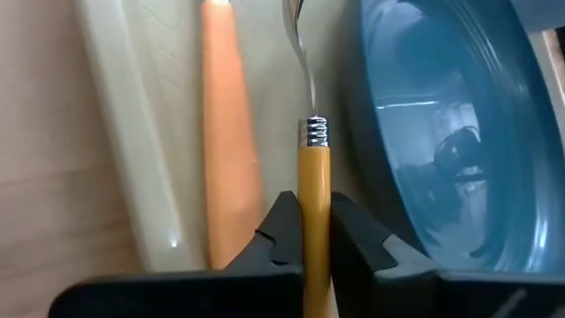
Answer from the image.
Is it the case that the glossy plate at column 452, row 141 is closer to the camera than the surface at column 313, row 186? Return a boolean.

false

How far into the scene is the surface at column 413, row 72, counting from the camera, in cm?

about 20.0cm

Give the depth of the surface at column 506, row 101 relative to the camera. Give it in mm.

about 251mm

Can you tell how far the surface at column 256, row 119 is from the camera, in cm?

about 13.0cm

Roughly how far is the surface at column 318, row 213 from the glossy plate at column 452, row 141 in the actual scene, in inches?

about 6.5in

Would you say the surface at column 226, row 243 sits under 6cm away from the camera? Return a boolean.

false

